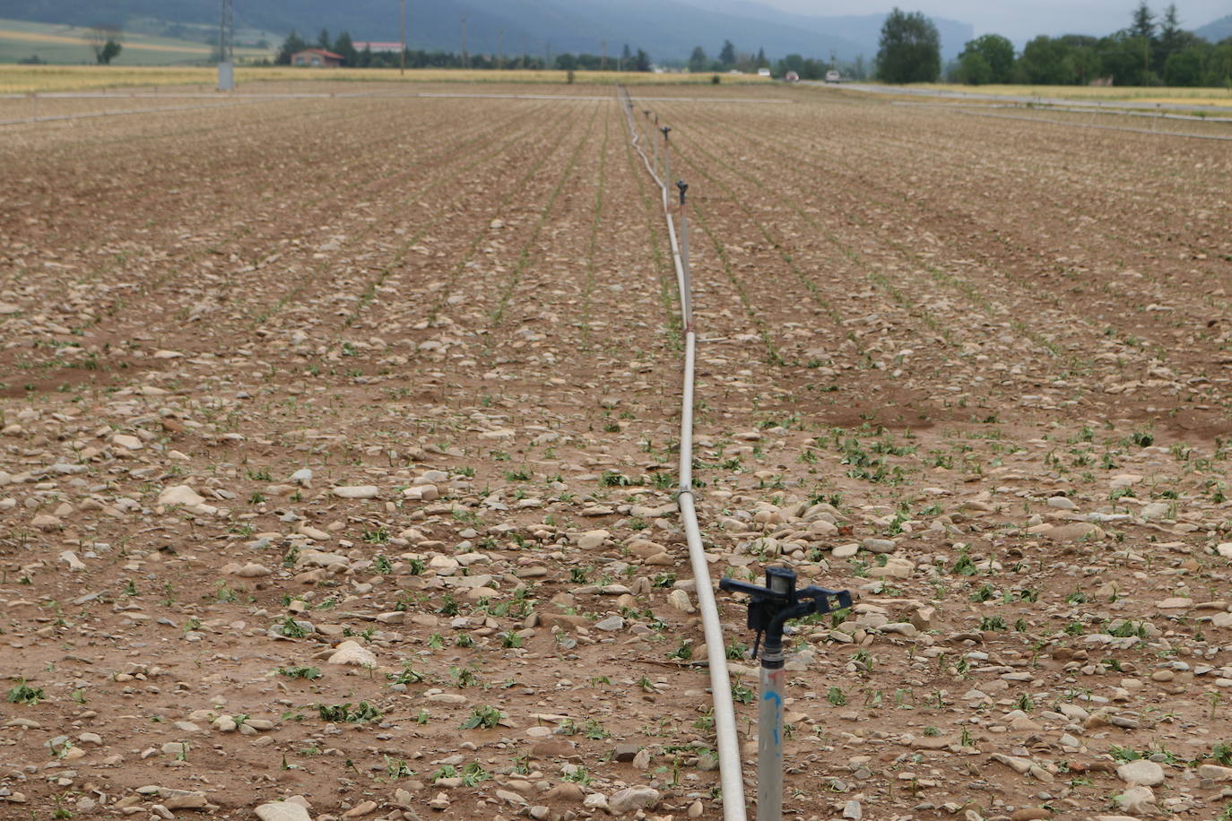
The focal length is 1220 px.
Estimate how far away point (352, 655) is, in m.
6.465
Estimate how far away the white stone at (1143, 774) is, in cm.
531.2
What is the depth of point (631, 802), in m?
5.164
